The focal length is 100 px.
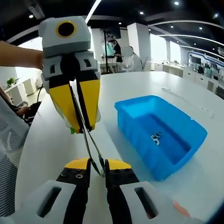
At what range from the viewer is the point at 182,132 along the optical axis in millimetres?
167

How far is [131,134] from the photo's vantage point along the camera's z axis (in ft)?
0.551

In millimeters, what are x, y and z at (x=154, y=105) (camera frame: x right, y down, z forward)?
(112, -17, 241)

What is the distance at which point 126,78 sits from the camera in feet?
2.026

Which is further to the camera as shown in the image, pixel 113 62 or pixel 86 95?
pixel 113 62

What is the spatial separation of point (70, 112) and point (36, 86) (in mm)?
4662

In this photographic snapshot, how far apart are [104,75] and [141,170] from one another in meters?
0.719

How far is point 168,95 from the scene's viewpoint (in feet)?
1.241

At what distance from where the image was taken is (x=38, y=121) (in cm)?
23.8

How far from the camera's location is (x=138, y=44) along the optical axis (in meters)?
3.235

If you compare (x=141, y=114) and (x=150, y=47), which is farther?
(x=150, y=47)

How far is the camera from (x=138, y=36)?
3.041 metres

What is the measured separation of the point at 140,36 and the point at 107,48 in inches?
106.67

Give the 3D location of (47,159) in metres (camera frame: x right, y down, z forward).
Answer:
(-0.115, 0.088, 0.137)

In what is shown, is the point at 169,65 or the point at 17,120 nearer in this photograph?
the point at 17,120

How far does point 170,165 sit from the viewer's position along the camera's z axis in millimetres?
83

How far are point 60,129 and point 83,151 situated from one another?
0.093 metres
